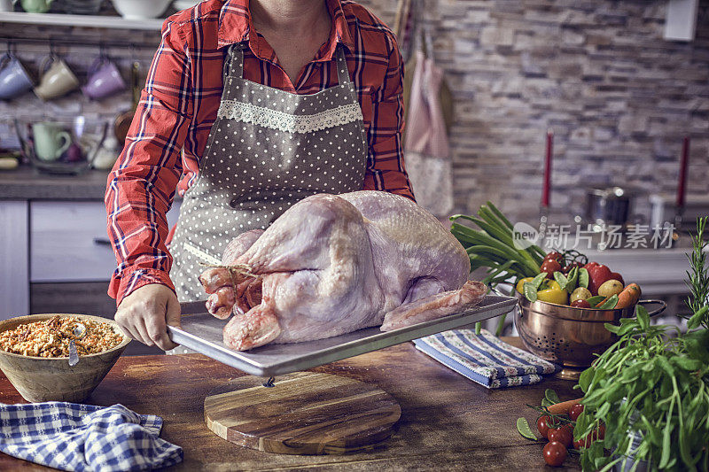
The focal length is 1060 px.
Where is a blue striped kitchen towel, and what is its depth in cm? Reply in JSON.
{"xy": [485, 358], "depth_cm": 165.9}
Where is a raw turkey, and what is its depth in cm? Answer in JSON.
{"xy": [338, 273], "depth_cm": 139.1}
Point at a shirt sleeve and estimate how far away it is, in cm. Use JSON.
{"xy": [150, 170], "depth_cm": 160.0}
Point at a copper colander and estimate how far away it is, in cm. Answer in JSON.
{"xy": [569, 331], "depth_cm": 163.0}
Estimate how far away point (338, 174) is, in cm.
181.1
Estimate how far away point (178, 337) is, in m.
1.353
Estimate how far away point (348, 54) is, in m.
1.817
